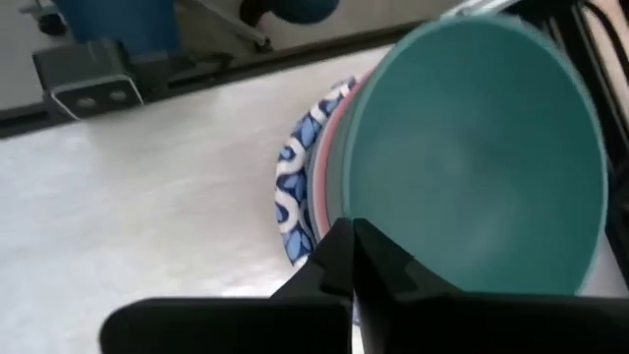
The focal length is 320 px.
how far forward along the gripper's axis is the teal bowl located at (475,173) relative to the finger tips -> ~86 millimetres.
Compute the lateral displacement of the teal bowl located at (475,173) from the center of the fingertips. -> Right by 85 millimetres.
